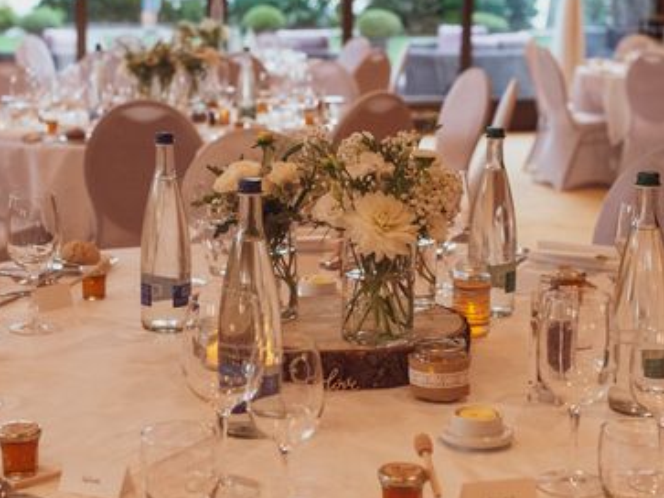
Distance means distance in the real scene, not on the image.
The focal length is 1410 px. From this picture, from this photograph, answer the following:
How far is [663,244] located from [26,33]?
32.2 feet

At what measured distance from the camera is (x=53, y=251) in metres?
2.83

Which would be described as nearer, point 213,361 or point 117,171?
point 213,361

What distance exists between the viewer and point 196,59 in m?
6.31

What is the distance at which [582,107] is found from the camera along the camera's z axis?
10109mm

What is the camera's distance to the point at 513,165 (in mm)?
10661

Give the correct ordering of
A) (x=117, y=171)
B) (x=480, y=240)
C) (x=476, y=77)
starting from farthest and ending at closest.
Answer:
(x=476, y=77)
(x=117, y=171)
(x=480, y=240)

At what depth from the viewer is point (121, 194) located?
16.5 feet

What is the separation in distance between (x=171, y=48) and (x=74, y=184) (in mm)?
1129

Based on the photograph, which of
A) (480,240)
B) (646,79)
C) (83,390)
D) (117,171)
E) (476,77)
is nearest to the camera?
(83,390)

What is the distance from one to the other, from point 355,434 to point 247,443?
0.16 m

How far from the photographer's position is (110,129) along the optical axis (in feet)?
16.3

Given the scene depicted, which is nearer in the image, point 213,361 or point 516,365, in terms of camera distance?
point 213,361

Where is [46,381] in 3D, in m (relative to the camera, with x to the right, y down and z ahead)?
(-0.47, 0.22, 2.31)

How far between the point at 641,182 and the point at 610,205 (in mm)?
1529

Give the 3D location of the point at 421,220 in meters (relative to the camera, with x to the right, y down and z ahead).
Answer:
(0.14, -0.05, 2.27)

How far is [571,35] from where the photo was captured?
12030 millimetres

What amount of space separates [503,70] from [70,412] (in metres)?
10.8

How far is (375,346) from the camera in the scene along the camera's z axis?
2.28 m

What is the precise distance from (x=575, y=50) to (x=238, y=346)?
1065cm

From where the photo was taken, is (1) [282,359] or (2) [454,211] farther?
(2) [454,211]

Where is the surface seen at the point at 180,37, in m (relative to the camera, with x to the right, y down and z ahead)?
(-0.73, -1.02, 6.78)

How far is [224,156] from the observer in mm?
3855
